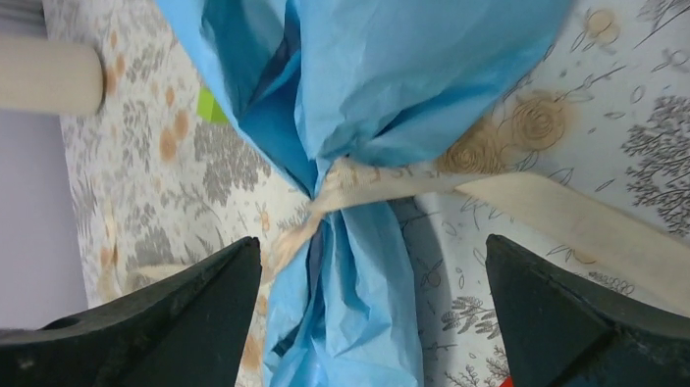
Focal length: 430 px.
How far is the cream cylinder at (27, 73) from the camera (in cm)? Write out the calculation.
Physical size: about 9.2 cm
Endpoints: (24, 111), (31, 37)
Size in the image = sqrt((31 - 24)^2 + (111 - 37)^2) = 74 px
Distance from the camera = focal length * physical size / size in the image = 430 * 9.2 / 74 = 53.5 cm
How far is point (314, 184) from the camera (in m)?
0.209
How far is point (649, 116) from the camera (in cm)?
18.0
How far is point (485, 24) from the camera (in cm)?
17.0
